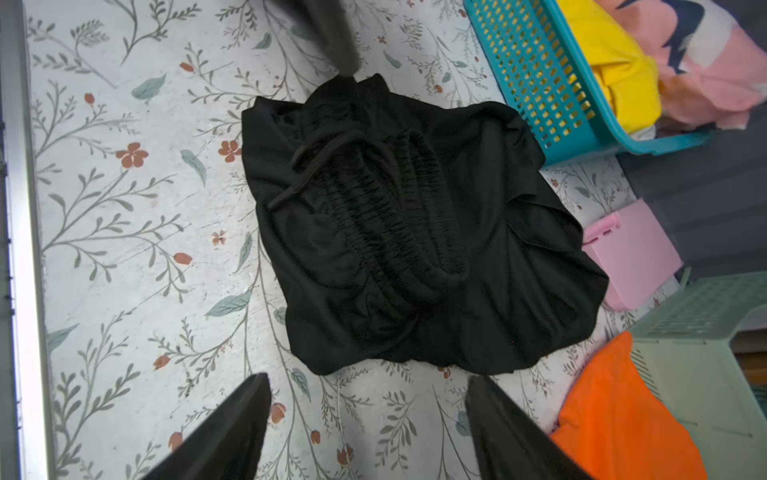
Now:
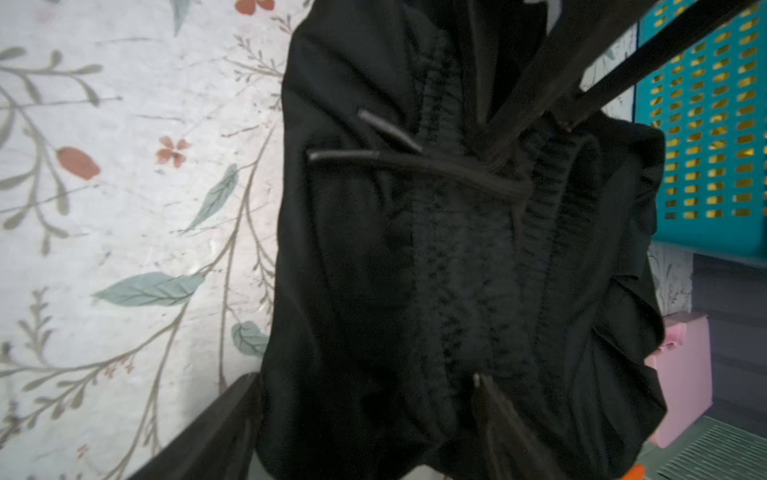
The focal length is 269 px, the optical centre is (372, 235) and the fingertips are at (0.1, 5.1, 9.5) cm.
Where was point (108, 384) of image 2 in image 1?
[224, 355]
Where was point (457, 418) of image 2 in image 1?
[403, 297]
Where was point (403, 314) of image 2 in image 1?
[348, 255]
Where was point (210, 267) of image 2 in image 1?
[253, 285]
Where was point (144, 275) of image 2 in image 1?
[224, 298]
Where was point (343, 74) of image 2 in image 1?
[269, 157]
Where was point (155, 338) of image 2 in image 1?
[238, 328]
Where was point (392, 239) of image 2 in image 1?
[322, 222]
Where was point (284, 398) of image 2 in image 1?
[301, 330]
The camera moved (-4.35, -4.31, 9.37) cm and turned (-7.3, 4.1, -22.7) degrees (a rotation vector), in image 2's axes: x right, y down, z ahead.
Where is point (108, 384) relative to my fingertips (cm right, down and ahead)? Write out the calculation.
Match in image 1: (224, 355)
Lens distortion: small
Without the rotation = (224, 355) rotated by (7.3, -4.1, 22.7) degrees = (174, 252)
Disparity in y = 252 − 384 = -132 px
Pixels from centre = 252 − 235 = 17 px
Depth = (focal length × move down − pixels from centre × move ahead) / disparity = (269 × (-4.31) − 17 × 9.37) / (-132) = (-1159.39 − 159.29) / (-132) = -1318.68 / (-132) = 10.0 cm
Right of the camera ≈ -9.9 cm
Down from the camera ≈ 5.2 cm
From the fingertips = (right, down, depth) − fingertips = (-9.9, 5.2, 10.0) − (0.1, 5.1, 9.5) = (-10.0, 0.1, 0.5) cm
If I closed now, would that point be between the fingertips? no
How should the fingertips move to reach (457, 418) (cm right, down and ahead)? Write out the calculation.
Match in image 1: (403, 297)
Lens distortion: small
Without the rotation = (403, 297) rotated by (7.3, -4.1, 22.7) degrees = (365, 266)
Disparity in y = 266 − 418 = -152 px
Pixels from centre = 266 − 235 = 31 px
Depth = (focal length × move down − pixels from centre × move ahead) / disparity = (269 × (-4.31) − 31 × 9.37) / (-152) = (-1159.39 − 290.47) / (-152) = -1449.86 / (-152) = 9.5 cm
Right of the camera ≈ 3.0 cm
Down from the camera ≈ 6.0 cm
From the fingertips = (right, down, depth) − fingertips = (3.0, 6.0, 9.5) − (0.1, 5.1, 9.5) = (2.9, 0.9, 0.0) cm
If I closed now, would that point be between the fingertips? maybe
